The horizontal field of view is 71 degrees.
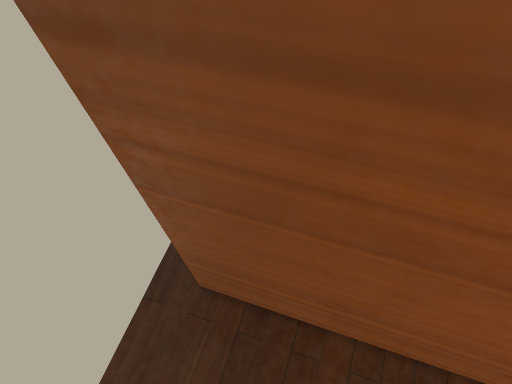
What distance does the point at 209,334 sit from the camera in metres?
1.65

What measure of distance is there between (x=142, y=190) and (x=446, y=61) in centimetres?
81.9

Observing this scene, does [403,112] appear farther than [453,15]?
Yes

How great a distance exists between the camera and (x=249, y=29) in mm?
449

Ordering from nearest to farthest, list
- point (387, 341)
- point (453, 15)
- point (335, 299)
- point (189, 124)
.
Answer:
1. point (453, 15)
2. point (189, 124)
3. point (335, 299)
4. point (387, 341)

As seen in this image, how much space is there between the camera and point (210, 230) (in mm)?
1083

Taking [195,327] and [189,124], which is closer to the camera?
[189,124]

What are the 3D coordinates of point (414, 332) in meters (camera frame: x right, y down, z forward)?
(0.549, 0.487, 1.232)

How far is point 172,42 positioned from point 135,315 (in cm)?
152.7

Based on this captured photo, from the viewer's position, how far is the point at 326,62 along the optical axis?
0.45 metres

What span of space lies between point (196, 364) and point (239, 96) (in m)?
1.40

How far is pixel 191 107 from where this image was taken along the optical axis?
619mm

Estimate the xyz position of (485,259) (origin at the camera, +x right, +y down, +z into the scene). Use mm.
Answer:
(453, 133, 702)

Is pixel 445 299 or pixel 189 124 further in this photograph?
pixel 445 299

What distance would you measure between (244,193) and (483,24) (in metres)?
0.55

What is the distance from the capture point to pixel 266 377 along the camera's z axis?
154.0 centimetres

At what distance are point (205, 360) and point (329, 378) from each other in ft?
1.79

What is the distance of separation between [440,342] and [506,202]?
34.62 inches

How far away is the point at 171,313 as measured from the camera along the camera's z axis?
1.71m

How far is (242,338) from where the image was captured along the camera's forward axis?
1631 mm

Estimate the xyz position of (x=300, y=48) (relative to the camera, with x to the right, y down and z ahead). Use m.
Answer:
(0.056, -0.180, 0.447)

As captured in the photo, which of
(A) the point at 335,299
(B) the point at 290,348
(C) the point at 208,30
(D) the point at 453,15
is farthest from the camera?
(B) the point at 290,348

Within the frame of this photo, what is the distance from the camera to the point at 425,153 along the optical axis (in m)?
0.52
